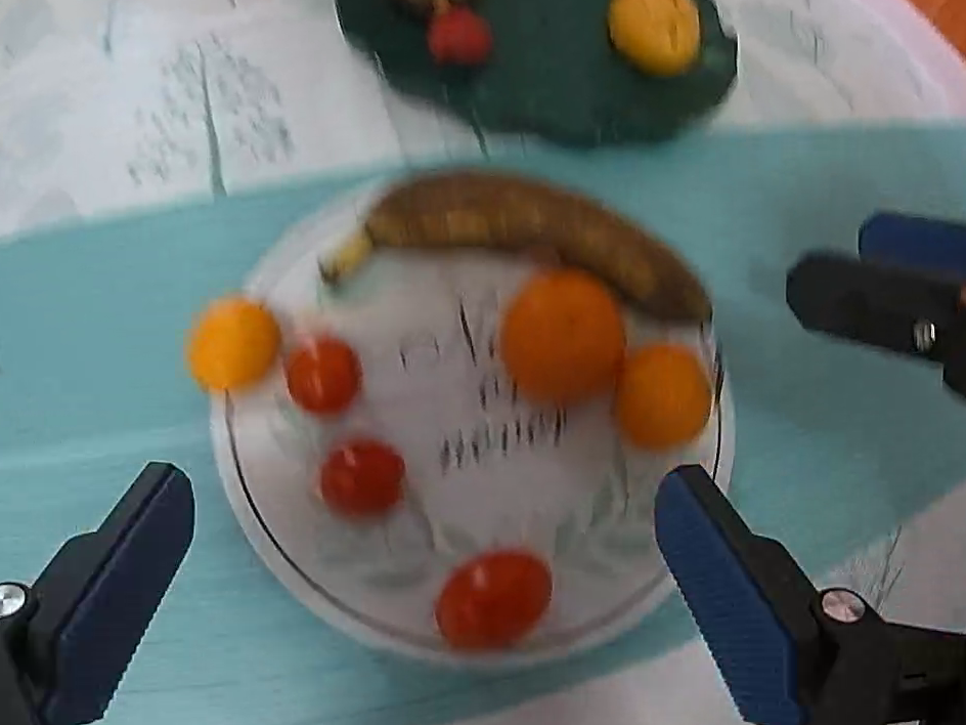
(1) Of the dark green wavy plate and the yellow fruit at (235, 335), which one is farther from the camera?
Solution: The dark green wavy plate
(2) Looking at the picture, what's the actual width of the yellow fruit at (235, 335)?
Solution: About 0.031 m
